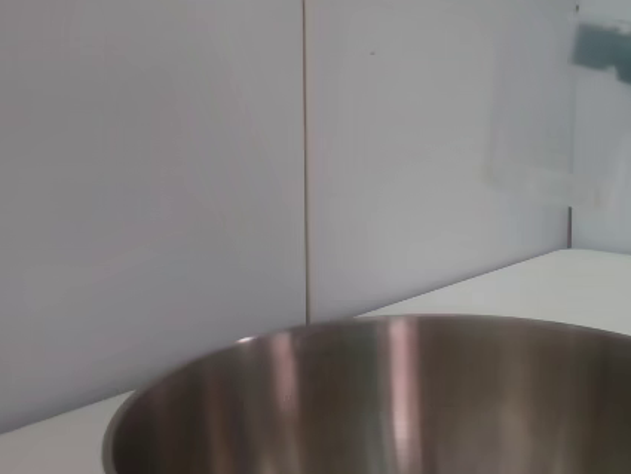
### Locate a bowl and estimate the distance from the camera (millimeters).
(496, 422), 366 millimeters

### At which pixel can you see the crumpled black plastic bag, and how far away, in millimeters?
not in this picture

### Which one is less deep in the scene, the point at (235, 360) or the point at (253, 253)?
the point at (235, 360)

